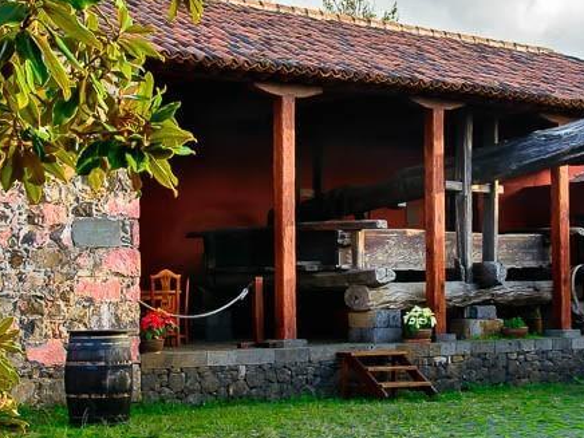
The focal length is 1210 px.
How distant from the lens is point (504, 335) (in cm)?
1275

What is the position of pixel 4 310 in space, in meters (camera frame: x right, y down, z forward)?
(-2.30, 0.73, 9.68)

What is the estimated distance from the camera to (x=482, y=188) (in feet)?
42.9

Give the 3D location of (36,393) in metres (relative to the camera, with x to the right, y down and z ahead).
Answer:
(-2.06, 1.40, 9.73)

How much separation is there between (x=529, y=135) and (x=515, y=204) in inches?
198

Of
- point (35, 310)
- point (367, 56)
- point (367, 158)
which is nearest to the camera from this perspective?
point (35, 310)

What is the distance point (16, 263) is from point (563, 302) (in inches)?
245

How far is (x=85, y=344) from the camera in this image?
8.97 metres

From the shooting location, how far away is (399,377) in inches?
448

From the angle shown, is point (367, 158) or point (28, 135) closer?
point (28, 135)

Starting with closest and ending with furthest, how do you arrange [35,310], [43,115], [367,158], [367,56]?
[43,115], [35,310], [367,56], [367,158]

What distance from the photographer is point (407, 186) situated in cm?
1263

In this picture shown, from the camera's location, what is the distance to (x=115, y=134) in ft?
11.1

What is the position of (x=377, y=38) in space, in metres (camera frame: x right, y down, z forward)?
(0.99, -2.10, 14.06)

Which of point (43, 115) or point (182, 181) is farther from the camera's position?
point (182, 181)

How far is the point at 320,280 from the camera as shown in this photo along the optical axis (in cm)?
1205

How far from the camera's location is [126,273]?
10.1 meters

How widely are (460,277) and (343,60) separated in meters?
2.75

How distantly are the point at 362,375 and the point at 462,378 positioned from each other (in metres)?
1.49

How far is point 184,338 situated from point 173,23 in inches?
122

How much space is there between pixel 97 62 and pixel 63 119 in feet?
2.47

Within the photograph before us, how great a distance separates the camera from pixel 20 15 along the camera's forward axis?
2.47m

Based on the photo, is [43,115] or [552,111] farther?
[552,111]
